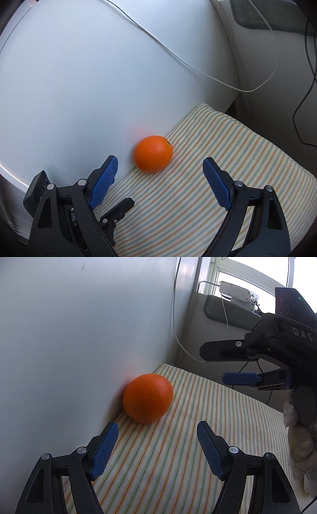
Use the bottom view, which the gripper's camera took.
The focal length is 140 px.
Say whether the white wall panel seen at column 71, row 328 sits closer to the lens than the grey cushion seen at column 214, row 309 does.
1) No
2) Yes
2

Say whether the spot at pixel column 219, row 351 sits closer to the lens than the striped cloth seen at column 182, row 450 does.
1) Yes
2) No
1

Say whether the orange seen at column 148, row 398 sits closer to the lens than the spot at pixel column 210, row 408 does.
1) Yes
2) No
1

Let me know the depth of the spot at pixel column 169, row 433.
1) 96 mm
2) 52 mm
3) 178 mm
3

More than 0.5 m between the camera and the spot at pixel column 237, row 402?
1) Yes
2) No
2

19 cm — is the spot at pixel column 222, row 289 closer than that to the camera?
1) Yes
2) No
2

